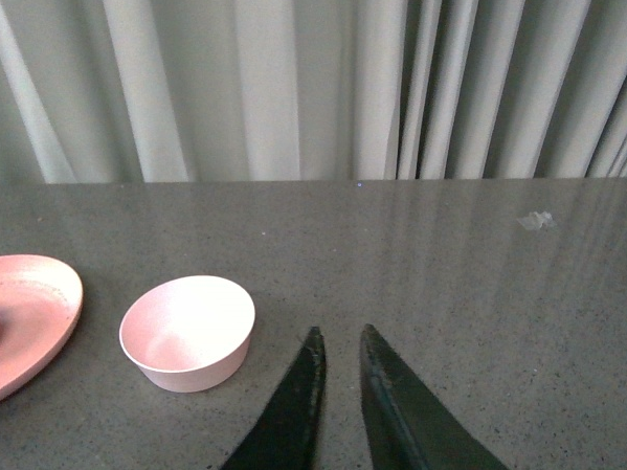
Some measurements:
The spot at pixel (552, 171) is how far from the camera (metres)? Close to 0.748 m.
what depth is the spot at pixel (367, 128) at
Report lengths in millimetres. Roughly 694 mm.
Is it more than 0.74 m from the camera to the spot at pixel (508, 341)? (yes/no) No
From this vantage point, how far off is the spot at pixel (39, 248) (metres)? 0.556 m or so.
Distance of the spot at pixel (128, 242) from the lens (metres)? Maybe 0.573 m.
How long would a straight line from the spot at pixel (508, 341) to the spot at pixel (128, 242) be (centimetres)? Looks like 48.8 cm.
